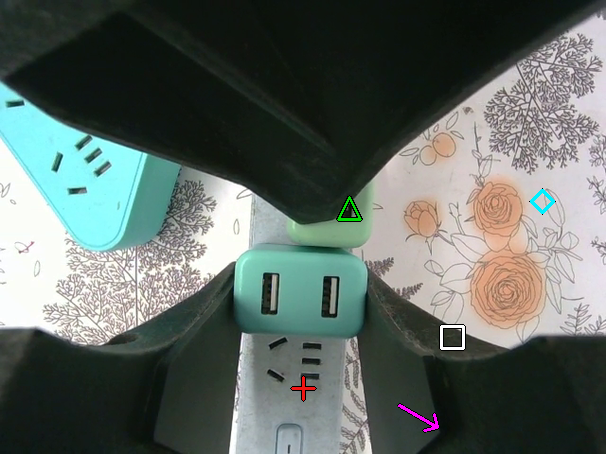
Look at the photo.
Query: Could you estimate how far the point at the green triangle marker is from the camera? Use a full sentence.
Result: The camera depth at the point at the green triangle marker is 11.3 centimeters.
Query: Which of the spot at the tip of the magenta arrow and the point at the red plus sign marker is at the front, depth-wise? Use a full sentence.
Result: Measured from the camera, the closer of the spot at the tip of the magenta arrow and the point at the red plus sign marker is the spot at the tip of the magenta arrow.
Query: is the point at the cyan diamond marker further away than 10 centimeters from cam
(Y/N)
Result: Y
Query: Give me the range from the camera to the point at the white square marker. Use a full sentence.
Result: The estimated depth of the point at the white square marker from the camera is 7.7 centimeters.
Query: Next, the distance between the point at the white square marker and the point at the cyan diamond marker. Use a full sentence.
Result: The distance separating the point at the white square marker and the point at the cyan diamond marker is roughly 15.1 centimeters.
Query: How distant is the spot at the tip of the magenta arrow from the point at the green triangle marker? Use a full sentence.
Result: A string stretched from the point at the green triangle marker to the spot at the tip of the magenta arrow would measure 6.5 centimeters.
